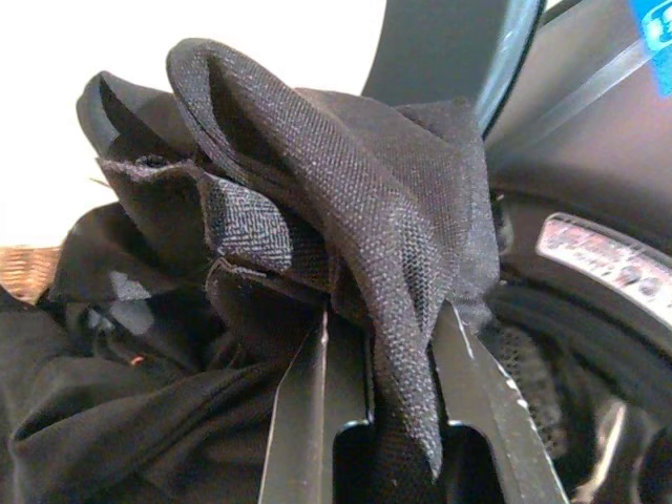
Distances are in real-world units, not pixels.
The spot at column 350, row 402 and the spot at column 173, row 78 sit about 7 centimetres from each other.
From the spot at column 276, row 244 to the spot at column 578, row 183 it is 16 centimetres.
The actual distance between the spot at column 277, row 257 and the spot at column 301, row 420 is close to 3 centimetres.
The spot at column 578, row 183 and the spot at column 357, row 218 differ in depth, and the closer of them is the spot at column 357, row 218.
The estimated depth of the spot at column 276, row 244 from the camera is 9 centimetres.
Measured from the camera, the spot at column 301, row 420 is 7 centimetres away.
